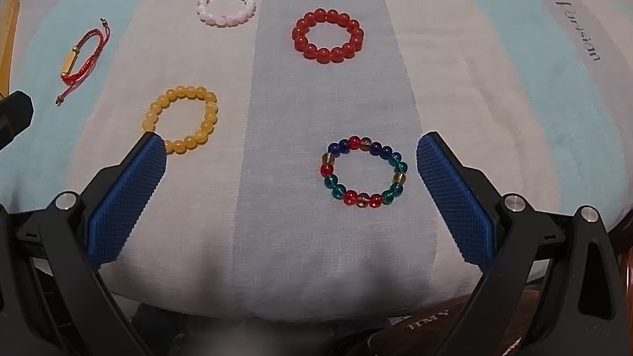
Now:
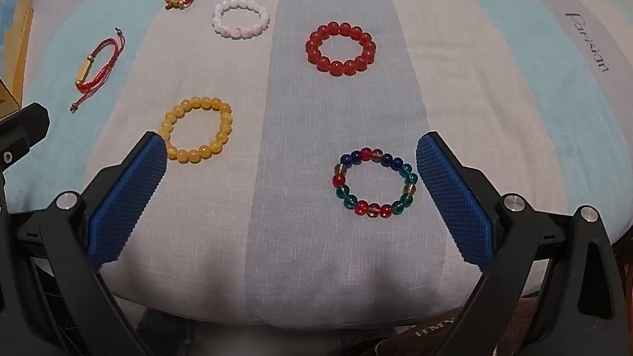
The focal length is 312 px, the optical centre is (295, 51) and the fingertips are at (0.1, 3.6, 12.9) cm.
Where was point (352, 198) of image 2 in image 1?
[341, 188]
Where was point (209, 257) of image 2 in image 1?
[194, 251]
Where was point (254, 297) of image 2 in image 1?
[242, 290]
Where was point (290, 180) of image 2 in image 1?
[275, 170]
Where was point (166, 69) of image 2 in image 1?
[150, 59]
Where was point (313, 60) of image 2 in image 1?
[300, 48]
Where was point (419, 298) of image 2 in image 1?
[410, 290]
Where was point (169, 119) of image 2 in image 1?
[154, 109]
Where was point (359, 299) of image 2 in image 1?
[349, 292]
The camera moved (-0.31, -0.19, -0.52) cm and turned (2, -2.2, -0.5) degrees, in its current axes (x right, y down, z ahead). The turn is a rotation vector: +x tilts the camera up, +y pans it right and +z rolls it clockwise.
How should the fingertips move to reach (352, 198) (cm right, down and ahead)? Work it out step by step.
Same point in image 1: (341, 188)
Lens distortion: too large to triangulate
Depth by eye ~ 20.9 cm
Right of the camera ~ 4.2 cm
Down from the camera ~ 10.9 cm
From the fingertips = (right, down, depth) - fingertips = (4.2, 10.9, 20.9) - (0.1, 3.6, 12.9) = (4.1, 7.3, 8.0) cm
Between the fingers? no
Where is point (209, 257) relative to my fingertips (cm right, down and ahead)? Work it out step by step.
Same point in image 1: (194, 251)
Lens distortion: too large to triangulate
Depth by eye ~ 17.5 cm
Right of the camera ~ -5.9 cm
Down from the camera ~ 14.2 cm
From the fingertips = (right, down, depth) - fingertips = (-5.9, 14.2, 17.5) - (0.1, 3.6, 12.9) = (-6.0, 10.6, 4.6) cm
Between the fingers? no
